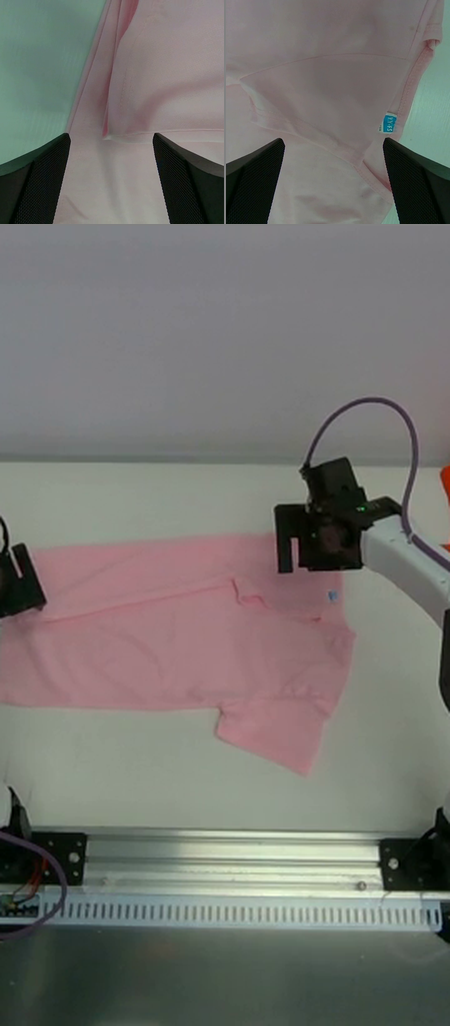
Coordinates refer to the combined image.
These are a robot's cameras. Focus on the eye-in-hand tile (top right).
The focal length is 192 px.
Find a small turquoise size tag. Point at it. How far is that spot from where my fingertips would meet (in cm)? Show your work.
Where the fingertips would meet: pixel (332, 142), depth: about 14.9 cm
Small turquoise size tag: pixel (388, 122), depth: about 21.4 cm
Ahead = object depth - fingertip depth = 21.4 - 14.9 = 6.5 cm
Right of the fingertips: about 6.2 cm
Down from the fingertips: about -1.4 cm
Straight-line distance = sqrt(ahead^2 + right^2 + down^2) = sqrt(6.5^2 + 6.2^2 + (-1.4)^2) = 9.1 cm
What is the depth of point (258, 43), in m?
0.212
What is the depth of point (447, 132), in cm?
21.4
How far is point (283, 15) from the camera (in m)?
0.201
